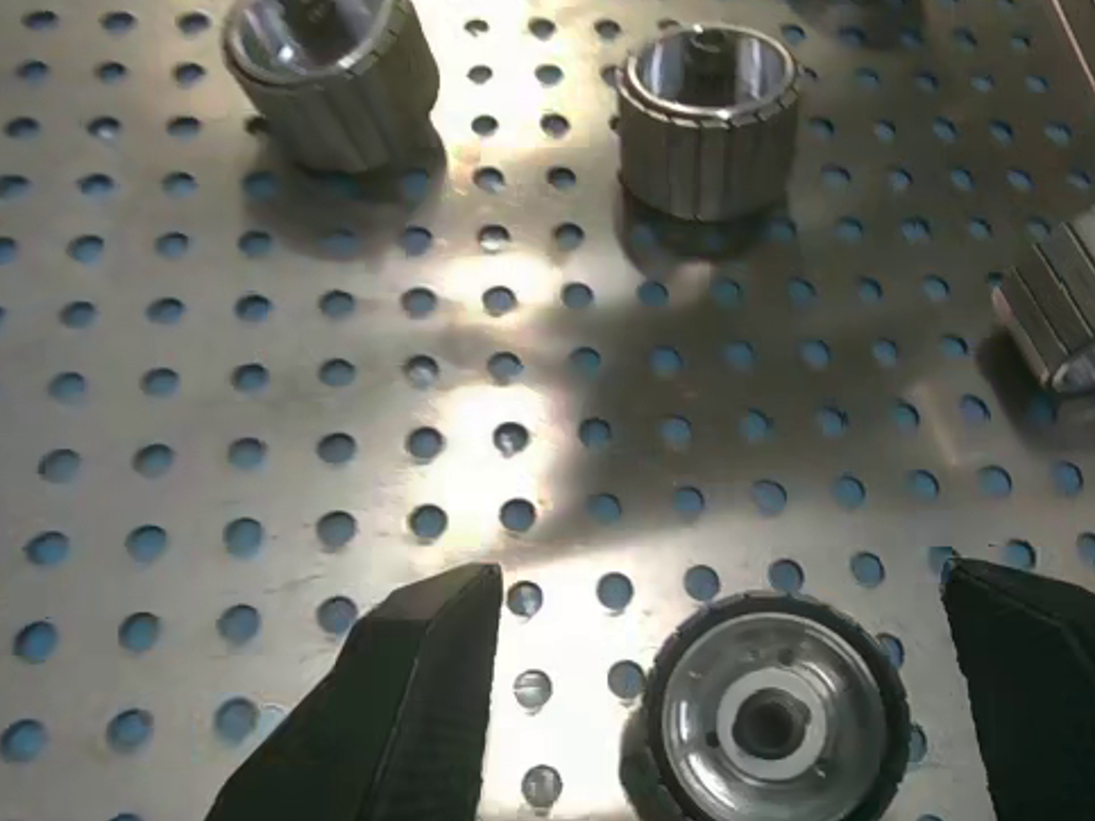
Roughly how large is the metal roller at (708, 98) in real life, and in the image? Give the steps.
True span ≈ 3.6 cm
Edges: (708, 26), (708, 221)
Apparent span = 221 − 26 = 195 px
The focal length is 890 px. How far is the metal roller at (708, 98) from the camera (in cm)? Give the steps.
Depth = focal length × true span / apparent span = 890 × 3.6 / 195 = 16.4 cm
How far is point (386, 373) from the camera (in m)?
0.160
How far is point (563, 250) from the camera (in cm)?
17.5
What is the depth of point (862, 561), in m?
0.156
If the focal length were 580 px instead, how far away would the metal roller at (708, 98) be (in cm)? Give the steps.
Depth = focal length × true span / apparent span = 580 × 3.6 / 195 = 10.7 cm
